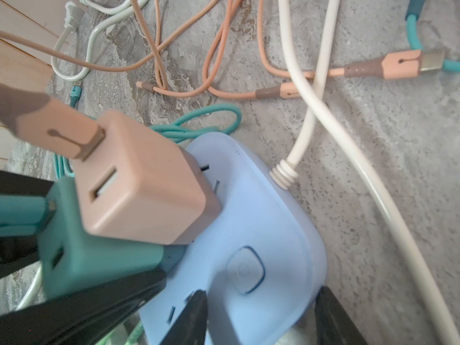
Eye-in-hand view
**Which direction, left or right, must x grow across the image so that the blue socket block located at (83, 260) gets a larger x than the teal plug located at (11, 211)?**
Right.

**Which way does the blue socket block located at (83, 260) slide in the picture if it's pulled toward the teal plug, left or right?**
Left.

